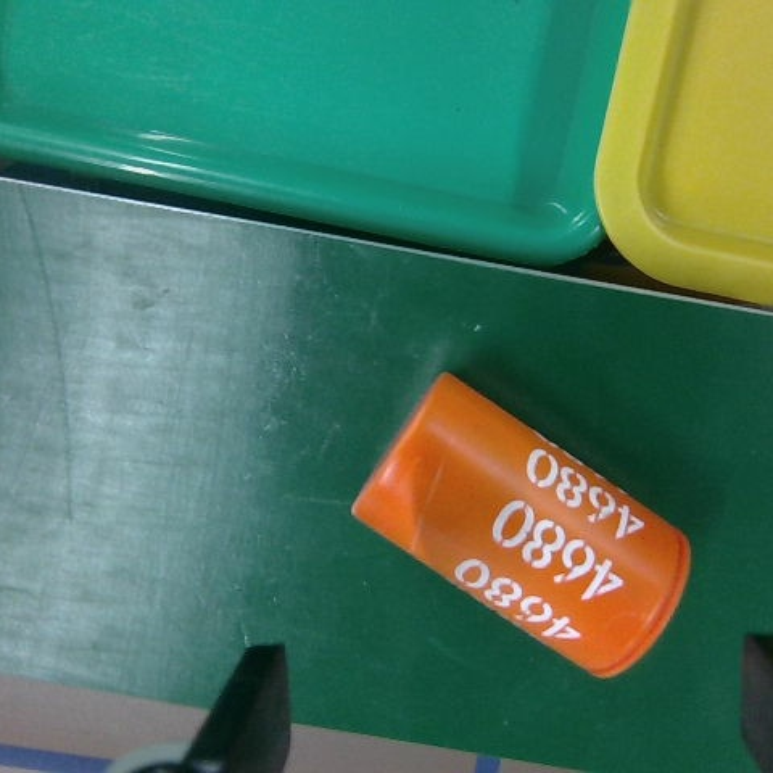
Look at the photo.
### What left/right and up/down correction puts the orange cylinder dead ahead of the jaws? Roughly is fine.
Left 6 mm, up 27 mm.

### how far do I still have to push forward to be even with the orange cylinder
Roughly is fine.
About 31 mm.

